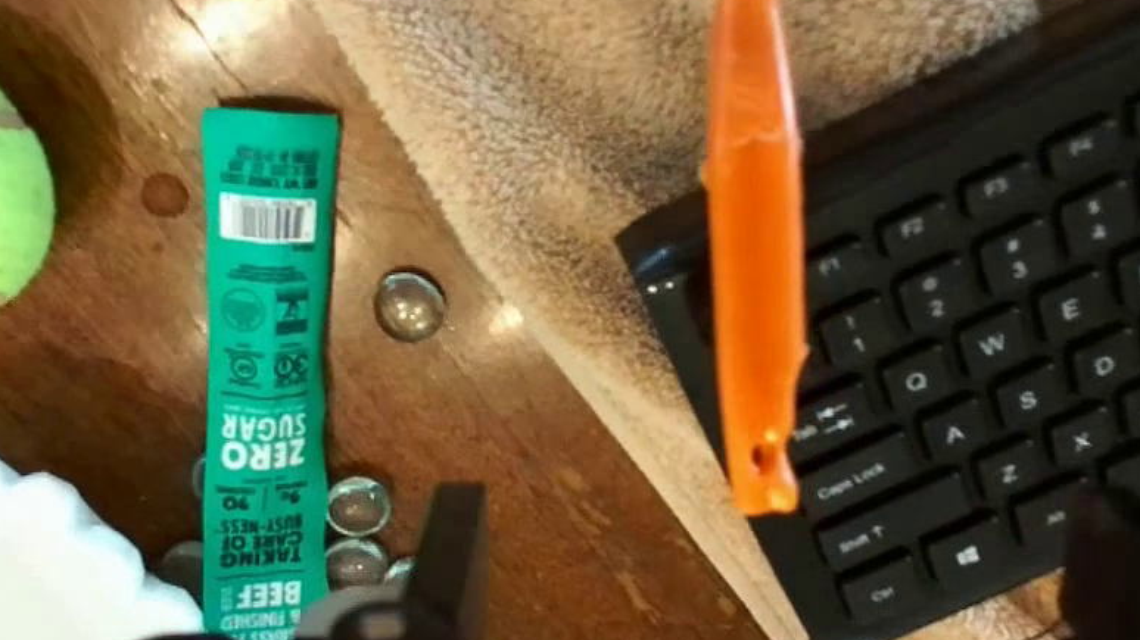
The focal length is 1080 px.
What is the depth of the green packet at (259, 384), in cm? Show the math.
Actual span ≈ 2.9 cm
Endpoints: (208, 384), (323, 384)
Span in the image = 323 - 208 = 115 px
Distance = focal length × actual span / span in the image = 1080 × 2.9 / 115 = 27.2 cm
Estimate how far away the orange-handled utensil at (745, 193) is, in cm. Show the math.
Actual span ≈ 1.7 cm
Endpoints: (709, 195), (802, 191)
Span in the image = √((802 - 709)² + (195 - 191)²) = 93 px
Distance = focal length × actual span / span in the image = 1080 × 1.7 / 93 = 19.7 cm
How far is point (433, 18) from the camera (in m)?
0.235
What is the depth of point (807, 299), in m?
0.240
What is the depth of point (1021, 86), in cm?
22.4
